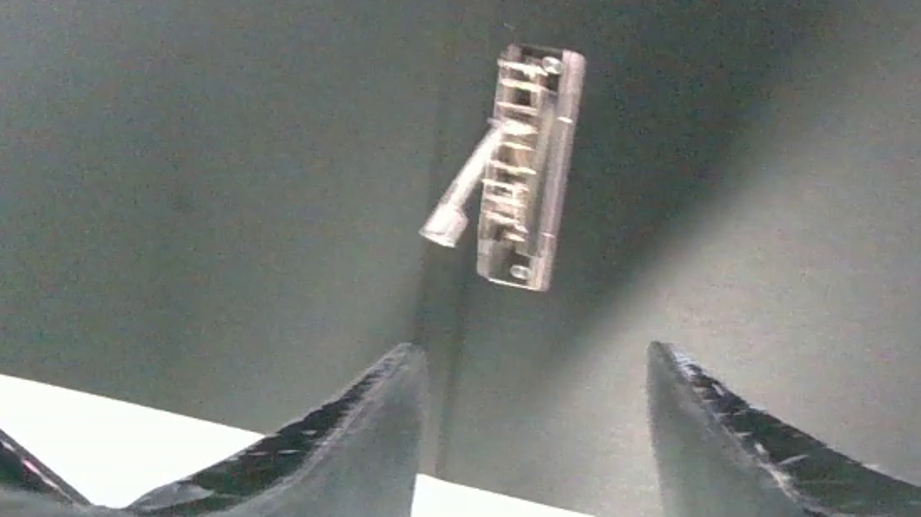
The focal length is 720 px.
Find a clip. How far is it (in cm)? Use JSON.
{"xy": [529, 168], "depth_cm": 30.5}
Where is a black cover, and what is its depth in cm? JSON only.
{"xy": [828, 121], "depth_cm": 27.8}
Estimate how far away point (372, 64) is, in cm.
30.8
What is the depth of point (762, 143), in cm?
28.4
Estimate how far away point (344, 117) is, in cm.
31.6
